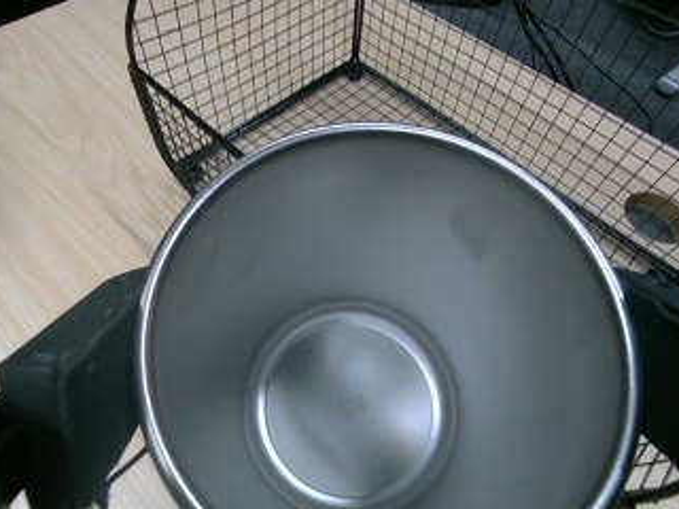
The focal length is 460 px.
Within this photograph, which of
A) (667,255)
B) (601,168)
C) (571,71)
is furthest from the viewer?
(571,71)

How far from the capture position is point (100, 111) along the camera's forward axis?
1.261ft

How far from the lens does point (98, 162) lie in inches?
14.04

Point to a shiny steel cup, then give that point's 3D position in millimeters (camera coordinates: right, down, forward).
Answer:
(387,319), at (11, 15, 107)

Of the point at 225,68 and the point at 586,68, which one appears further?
the point at 586,68

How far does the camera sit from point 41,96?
0.391 metres

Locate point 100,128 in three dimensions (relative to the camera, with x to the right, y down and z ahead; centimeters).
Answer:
(-19.6, -10.4, 37.5)

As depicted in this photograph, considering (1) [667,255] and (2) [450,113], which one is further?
(2) [450,113]

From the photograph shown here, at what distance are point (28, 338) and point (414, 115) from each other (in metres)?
0.331

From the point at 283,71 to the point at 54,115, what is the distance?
19.8 centimetres

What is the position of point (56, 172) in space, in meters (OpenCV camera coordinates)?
(-0.217, -0.062, 0.349)

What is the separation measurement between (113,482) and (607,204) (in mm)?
379

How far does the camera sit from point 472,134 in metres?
0.390

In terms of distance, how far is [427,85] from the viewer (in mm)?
424

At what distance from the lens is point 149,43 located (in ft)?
1.424

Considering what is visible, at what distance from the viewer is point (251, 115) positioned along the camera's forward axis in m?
0.391

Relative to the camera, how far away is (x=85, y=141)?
0.367m
